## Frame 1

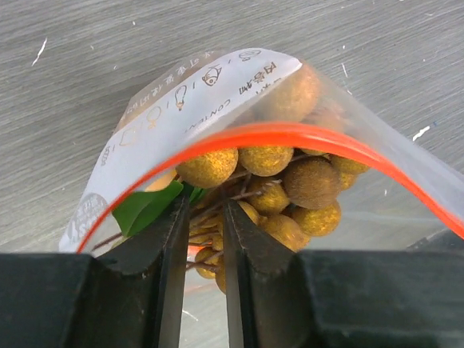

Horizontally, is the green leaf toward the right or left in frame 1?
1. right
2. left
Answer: 2
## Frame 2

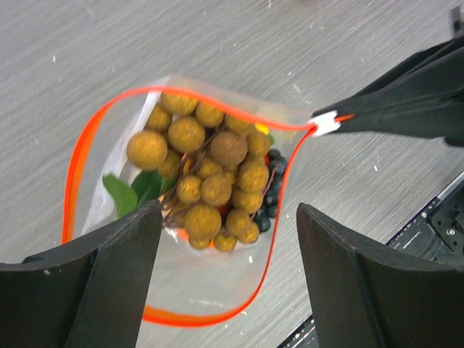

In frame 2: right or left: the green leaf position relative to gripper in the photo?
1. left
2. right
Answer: 1
